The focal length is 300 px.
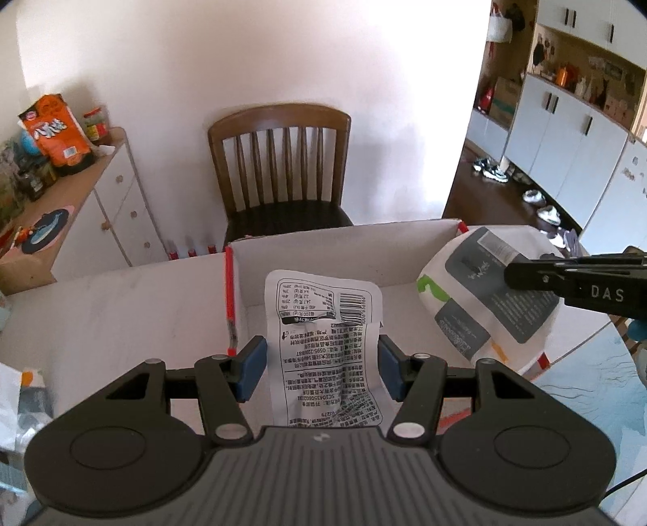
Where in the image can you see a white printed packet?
(323, 343)

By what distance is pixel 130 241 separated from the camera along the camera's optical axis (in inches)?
27.76

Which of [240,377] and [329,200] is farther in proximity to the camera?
[329,200]

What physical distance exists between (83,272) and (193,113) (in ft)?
1.756

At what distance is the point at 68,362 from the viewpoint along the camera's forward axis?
299mm

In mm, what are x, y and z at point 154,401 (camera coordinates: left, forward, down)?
(44, 67, 34)

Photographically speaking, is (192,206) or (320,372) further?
(192,206)

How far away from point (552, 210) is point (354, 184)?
1.753m

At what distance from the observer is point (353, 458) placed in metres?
0.052

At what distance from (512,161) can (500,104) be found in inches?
19.76

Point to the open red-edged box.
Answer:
[344,242]

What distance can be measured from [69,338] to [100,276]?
123 millimetres

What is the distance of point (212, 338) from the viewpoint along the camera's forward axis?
0.350 meters

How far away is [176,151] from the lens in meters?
0.804

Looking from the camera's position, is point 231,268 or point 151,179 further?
point 151,179

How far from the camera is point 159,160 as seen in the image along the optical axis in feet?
2.650

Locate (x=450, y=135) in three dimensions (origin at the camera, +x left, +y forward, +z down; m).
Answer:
(-0.446, 0.901, -0.471)

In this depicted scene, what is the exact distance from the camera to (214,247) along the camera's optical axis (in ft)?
3.550

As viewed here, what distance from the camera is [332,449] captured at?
0.180 ft
